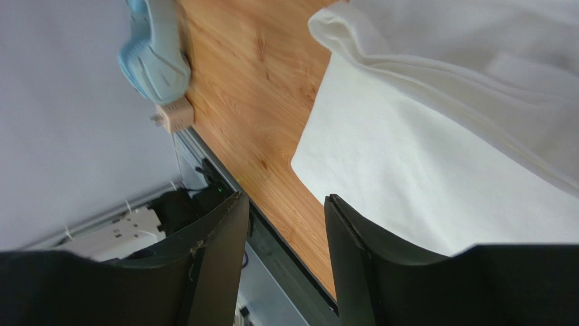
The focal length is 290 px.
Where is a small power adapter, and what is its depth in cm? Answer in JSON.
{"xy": [175, 116], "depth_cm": 57.5}
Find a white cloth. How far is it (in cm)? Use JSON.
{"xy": [445, 110], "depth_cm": 18.5}
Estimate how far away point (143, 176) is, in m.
0.844
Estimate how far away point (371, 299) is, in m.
0.066
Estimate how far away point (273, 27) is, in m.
0.297
